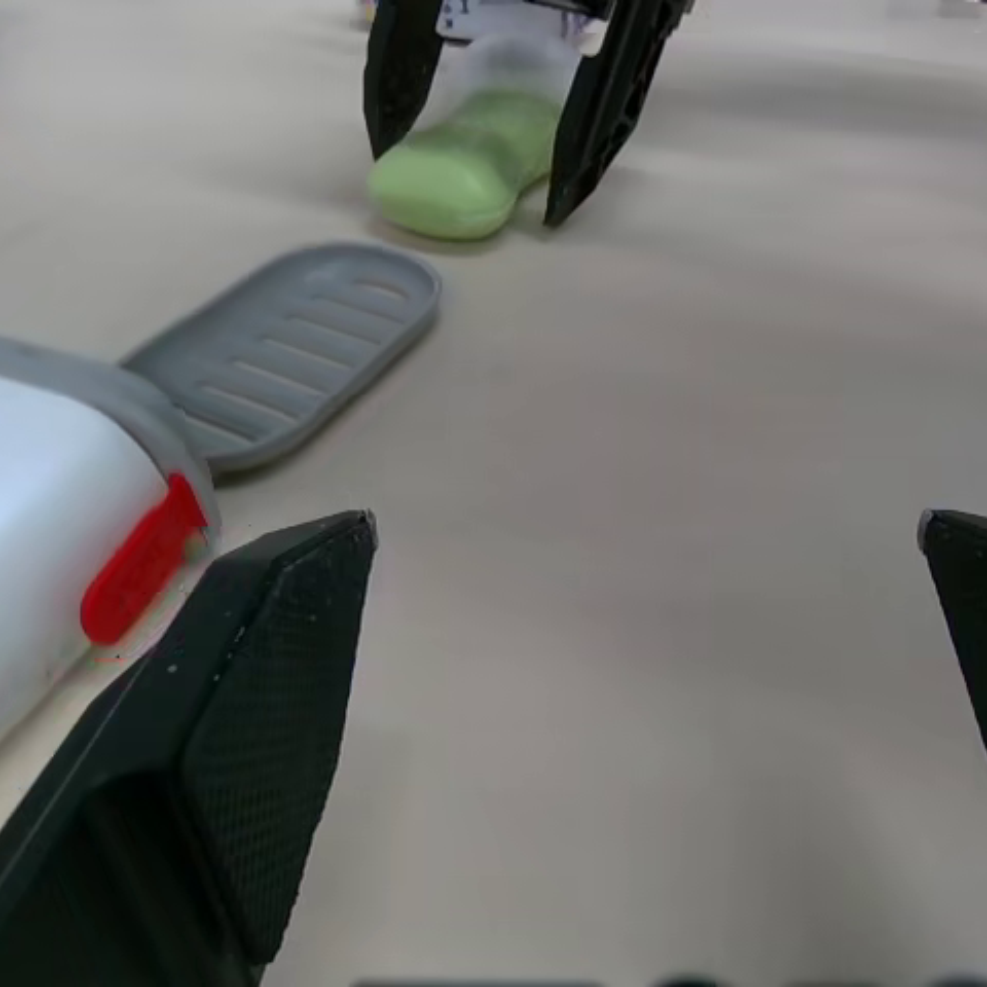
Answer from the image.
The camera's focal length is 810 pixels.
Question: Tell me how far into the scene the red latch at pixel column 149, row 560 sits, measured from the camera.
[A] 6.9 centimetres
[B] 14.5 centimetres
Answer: B

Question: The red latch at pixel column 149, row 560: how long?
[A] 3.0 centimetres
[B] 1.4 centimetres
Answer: A

